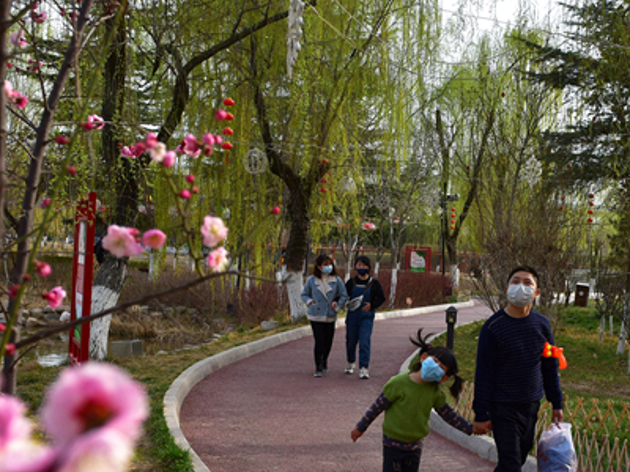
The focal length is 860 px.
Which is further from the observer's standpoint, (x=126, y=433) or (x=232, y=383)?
(x=232, y=383)

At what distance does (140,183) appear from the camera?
1303 centimetres

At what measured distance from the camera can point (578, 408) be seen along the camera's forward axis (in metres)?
9.28

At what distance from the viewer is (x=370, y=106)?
66.8 ft

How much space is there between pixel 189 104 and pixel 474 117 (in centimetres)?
1500

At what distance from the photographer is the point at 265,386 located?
477 inches

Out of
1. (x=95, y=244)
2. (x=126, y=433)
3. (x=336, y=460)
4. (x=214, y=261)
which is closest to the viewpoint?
(x=126, y=433)

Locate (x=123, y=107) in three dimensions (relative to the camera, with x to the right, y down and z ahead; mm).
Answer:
(-2769, -1854, 13181)

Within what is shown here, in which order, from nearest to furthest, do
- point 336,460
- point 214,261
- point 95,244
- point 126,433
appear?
point 126,433 < point 214,261 < point 336,460 < point 95,244

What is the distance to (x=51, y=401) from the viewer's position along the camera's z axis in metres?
0.78

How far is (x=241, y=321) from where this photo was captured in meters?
21.4

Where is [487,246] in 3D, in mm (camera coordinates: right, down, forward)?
(3922, 240, 19180)

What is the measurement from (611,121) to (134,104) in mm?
11166

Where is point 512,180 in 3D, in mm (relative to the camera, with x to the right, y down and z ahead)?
(4359, -1217, 18656)

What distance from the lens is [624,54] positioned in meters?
16.3

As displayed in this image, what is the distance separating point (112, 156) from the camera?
13155 mm

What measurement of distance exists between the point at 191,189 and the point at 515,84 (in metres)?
23.8

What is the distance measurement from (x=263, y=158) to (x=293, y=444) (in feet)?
31.3

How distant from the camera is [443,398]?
19.1ft

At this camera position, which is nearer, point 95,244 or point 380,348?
point 95,244

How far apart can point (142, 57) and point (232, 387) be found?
690cm

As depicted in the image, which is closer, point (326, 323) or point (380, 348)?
point (326, 323)

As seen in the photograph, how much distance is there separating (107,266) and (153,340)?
3.51 meters
